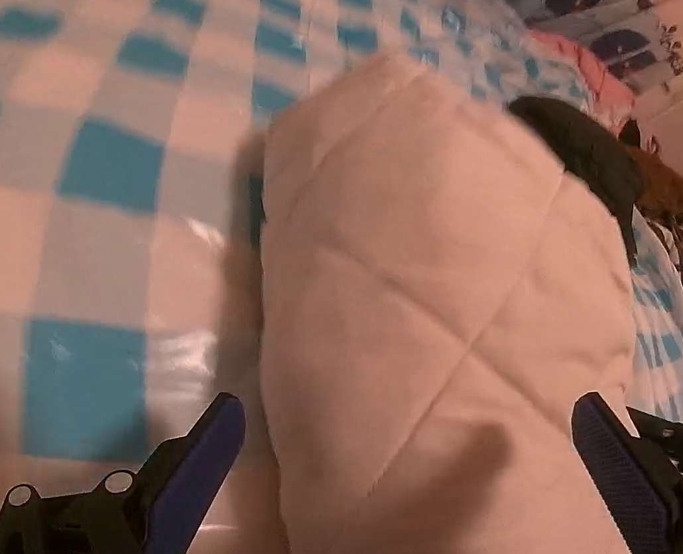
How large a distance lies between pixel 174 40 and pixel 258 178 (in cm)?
14.3

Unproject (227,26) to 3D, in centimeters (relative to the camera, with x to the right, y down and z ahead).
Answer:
(-10.8, -21.7, 30.3)

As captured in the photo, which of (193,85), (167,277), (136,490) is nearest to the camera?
(136,490)

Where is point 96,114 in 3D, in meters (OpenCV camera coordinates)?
(-0.144, -0.091, 0.192)

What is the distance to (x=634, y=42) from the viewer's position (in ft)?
3.240

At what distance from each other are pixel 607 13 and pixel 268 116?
130.5 centimetres

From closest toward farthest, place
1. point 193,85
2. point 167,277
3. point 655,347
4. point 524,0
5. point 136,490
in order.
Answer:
1. point 136,490
2. point 167,277
3. point 193,85
4. point 655,347
5. point 524,0

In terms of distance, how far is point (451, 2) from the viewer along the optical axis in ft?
2.200

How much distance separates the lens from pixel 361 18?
19.50 inches

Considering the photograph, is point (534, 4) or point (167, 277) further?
point (534, 4)

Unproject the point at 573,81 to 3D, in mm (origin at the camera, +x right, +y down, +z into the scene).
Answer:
(668, -598, 982)

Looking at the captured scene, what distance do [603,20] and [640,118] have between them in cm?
52.6

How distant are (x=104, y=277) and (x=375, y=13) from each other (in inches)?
21.78

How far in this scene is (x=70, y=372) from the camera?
138mm

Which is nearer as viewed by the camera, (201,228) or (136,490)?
(136,490)

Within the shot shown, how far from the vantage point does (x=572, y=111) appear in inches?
22.11

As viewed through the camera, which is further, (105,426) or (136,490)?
(105,426)

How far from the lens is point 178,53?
0.252 metres

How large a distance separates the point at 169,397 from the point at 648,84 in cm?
177.7

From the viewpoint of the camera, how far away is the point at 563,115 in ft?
1.795

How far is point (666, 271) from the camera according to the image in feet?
2.510

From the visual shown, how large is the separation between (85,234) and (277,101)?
19.7cm

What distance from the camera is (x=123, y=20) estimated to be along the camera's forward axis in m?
0.233
